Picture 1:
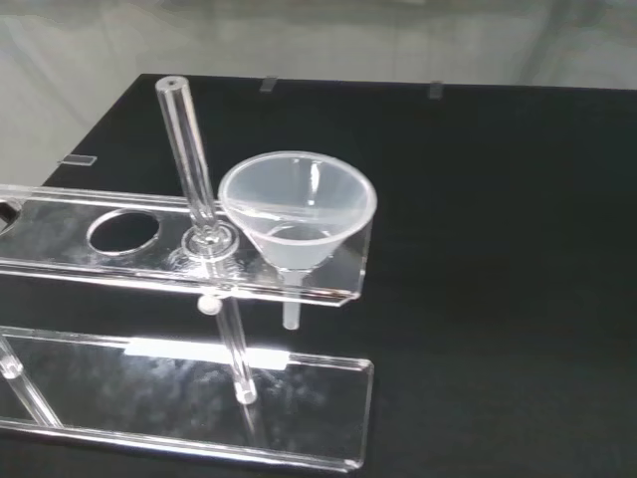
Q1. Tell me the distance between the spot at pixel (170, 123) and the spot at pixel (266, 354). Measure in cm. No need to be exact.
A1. 27cm

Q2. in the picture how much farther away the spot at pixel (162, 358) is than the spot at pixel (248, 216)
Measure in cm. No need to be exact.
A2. 18cm

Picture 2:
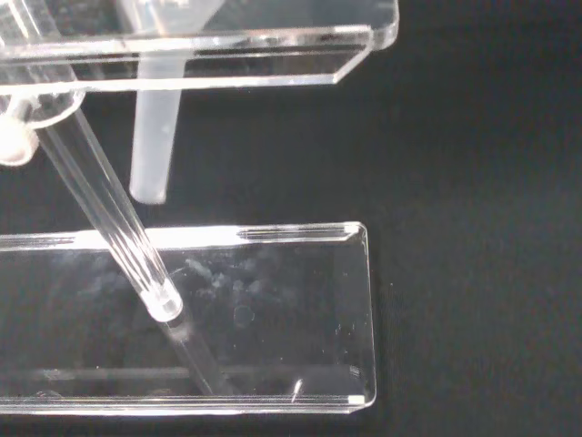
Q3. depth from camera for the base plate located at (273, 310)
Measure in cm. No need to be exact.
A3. 27cm

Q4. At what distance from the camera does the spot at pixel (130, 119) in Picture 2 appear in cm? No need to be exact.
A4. 37cm

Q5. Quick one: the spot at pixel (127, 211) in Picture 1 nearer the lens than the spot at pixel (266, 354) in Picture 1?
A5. yes

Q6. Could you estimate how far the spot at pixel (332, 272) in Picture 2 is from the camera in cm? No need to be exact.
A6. 28cm

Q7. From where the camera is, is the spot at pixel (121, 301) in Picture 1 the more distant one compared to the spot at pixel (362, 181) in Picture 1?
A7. yes

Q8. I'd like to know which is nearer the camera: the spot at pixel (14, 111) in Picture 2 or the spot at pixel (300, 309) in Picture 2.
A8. the spot at pixel (14, 111) in Picture 2

